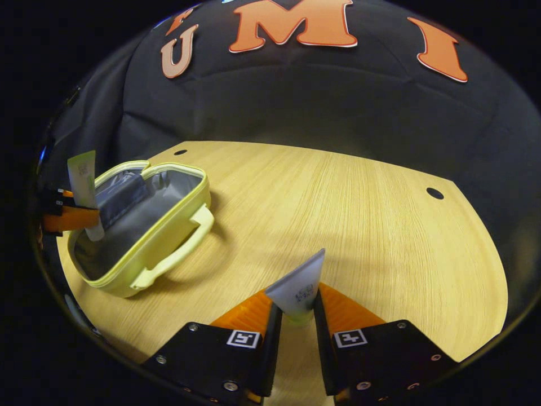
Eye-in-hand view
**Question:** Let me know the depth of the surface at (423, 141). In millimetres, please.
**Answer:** 348

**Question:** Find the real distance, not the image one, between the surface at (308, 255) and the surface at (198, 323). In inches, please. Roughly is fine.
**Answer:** 7

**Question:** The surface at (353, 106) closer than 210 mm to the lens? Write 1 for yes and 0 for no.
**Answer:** 0

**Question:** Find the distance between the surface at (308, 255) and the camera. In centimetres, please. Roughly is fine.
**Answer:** 24

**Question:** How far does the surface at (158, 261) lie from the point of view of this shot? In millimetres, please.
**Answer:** 197

